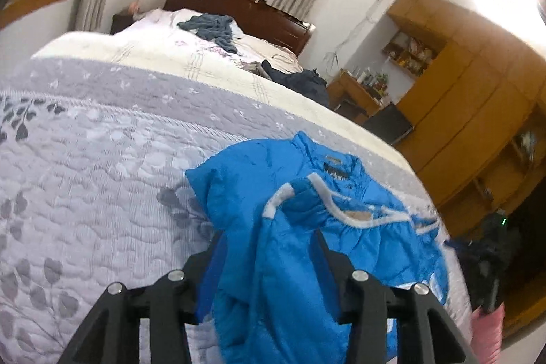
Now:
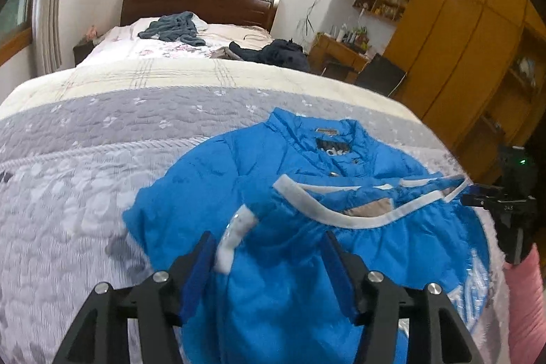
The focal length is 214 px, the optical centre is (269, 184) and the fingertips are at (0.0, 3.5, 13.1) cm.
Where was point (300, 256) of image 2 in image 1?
[308, 227]
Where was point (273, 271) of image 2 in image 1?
[295, 229]
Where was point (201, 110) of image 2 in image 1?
[242, 115]
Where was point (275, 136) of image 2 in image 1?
[297, 152]
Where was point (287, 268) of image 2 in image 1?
[301, 230]
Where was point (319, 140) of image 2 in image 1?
[326, 164]
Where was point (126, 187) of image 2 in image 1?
[181, 155]
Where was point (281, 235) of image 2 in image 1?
[304, 207]
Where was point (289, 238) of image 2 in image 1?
[306, 211]
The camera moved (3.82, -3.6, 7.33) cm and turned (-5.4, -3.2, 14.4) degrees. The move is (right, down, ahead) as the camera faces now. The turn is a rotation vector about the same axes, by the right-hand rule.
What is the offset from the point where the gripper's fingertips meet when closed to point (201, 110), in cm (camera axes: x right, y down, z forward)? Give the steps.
In image 1: (242, 115)
Lens distortion: too large to triangulate
Estimated depth ≈ 29.5 cm
Right of the camera ≈ -10.2 cm
Down from the camera ≈ -11.2 cm
From the fingertips = (right, down, depth) - fingertips = (-10.2, -11.2, 29.5) - (0.0, 3.5, 13.1) = (-10.2, -14.7, 16.4) cm
Between the fingers? no
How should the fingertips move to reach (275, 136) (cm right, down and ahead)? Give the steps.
In image 1: (297, 152)
Lens distortion: small
Without the rotation = (297, 152) rotated by (5.4, 3.2, -14.4) degrees = (298, 123)
Parallax in x = 298 - 275 = 23 px
Pixels from centre = 298 - 269 = 29 px
Depth = (focal length * move right - pixels from centre * move ahead) / parallax = (214 * 3.82 - 29 * 7.33) / 23 = (817.48 - 212.57) / 23 = 604.91 / 23 = 26.3 cm
Right of the camera = (x - centre x) * depth / focal length = (275 - 269) * 26.3 / 214 = 0.7 cm
Down from the camera = (y - centre y) * depth / focal length = (136 - 184) * 26.3 / 214 = -5.9 cm
From the fingertips = (right, down, depth) - fingertips = (0.7, -5.9, 26.3) - (0.0, 3.5, 13.1) = (0.7, -9.4, 13.2) cm
Between the fingers? no
